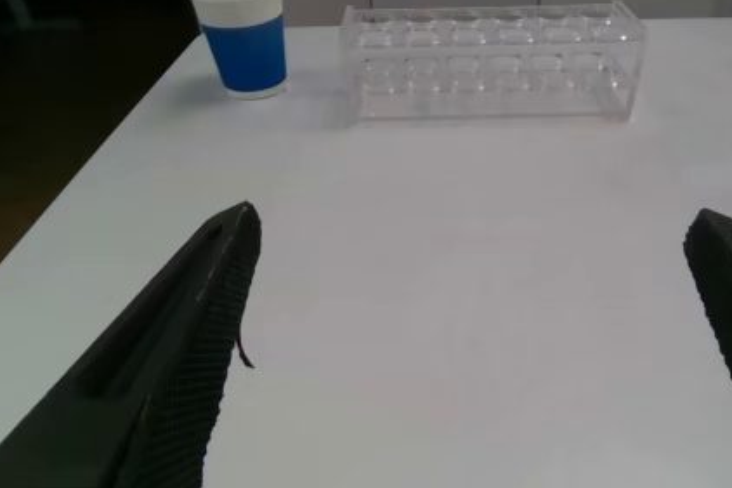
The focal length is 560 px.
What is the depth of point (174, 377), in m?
0.079
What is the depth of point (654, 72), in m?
0.537
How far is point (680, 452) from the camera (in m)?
0.242
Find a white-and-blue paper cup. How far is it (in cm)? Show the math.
Location: (240, 19)
Edge pixels: (209, 44), (284, 37)
Size in pixels = √((284 − 209)² + (44 − 37)²) = 75 px
True size ≈ 6.3 cm
Distance from the camera = focal length × true size ÷ size in pixels = 560 × 6.3 ÷ 75 = 47.0 cm
